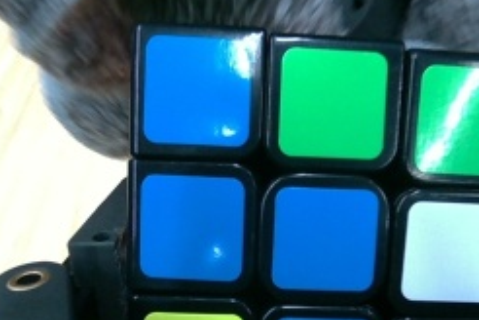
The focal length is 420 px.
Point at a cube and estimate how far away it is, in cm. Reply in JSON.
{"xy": [335, 75], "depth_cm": 6.2}
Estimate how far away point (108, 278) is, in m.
0.07
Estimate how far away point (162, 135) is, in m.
0.07
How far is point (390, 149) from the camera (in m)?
0.07
